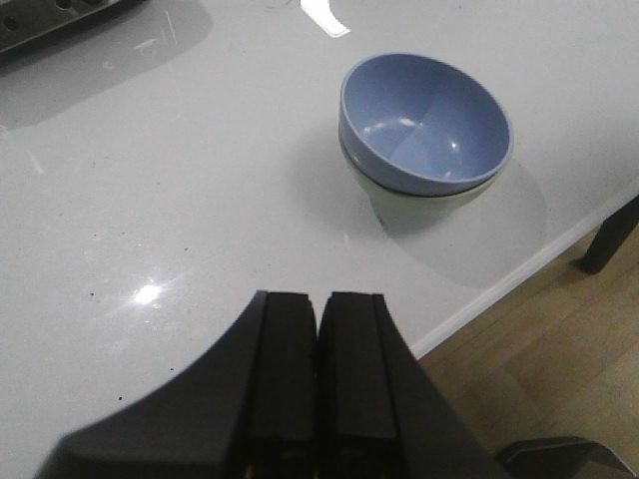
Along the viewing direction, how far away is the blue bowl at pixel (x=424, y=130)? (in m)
0.422m

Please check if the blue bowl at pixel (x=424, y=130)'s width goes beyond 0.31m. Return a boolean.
False

